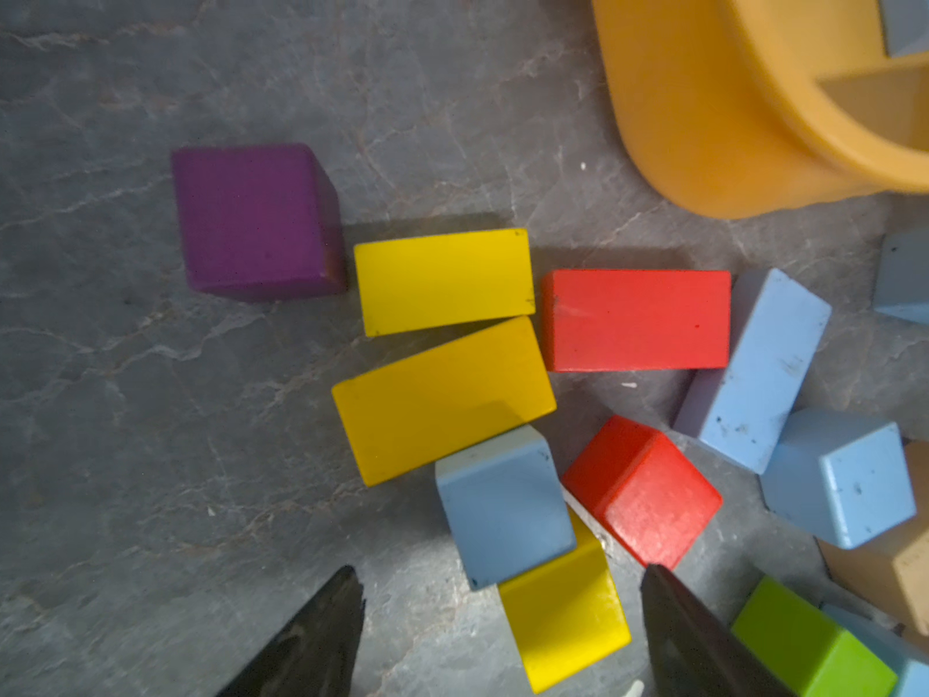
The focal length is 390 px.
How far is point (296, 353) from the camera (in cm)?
11.7
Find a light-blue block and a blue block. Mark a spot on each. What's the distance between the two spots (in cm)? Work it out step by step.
Light-blue block: at (738, 402), depth ≈ 12.8 cm
Blue block: at (498, 480), depth ≈ 9.9 cm
Gap across the image ≈ 8.0 cm
Depth gap = 12.8 − 9.9 = 2.9 cm
Straight-line distance = √(gap across the image² + depth gap²) = √(8.0² + 2.9²) = 8.5 cm
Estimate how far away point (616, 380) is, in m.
0.136
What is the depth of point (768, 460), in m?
0.131
